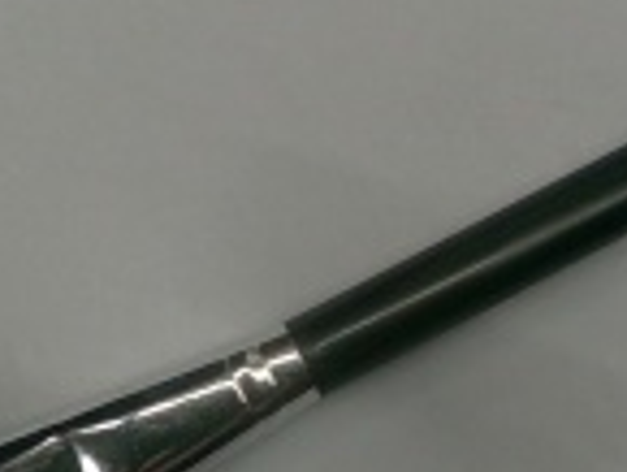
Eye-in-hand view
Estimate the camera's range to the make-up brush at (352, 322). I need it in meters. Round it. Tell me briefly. 0.13 m from the camera.
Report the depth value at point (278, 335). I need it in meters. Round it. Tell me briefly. Approximately 0.13 m.
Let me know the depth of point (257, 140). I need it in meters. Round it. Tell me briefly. 0.15 m.
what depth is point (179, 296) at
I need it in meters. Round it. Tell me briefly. The camera is 0.14 m from point (179, 296).
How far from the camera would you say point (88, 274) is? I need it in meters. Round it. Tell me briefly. Maybe 0.14 m.
